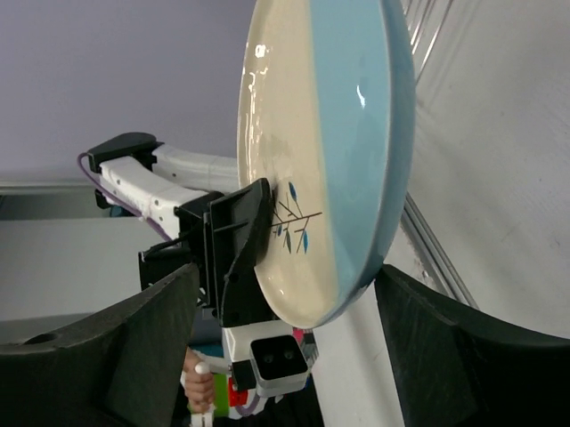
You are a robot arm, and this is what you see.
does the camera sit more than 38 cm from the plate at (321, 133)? no
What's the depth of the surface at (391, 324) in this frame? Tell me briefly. About 12.0 cm.
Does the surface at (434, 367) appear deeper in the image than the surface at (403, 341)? no
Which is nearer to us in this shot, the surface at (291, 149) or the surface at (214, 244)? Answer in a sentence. The surface at (291, 149) is the nearer one.
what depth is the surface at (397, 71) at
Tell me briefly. Roughly 10.8 cm.
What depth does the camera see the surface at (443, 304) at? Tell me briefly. Estimated at 9.4 cm.
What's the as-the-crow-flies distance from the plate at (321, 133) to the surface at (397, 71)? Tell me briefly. Looks like 6.7 cm.
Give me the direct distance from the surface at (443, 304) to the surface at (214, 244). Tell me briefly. 21.3 cm
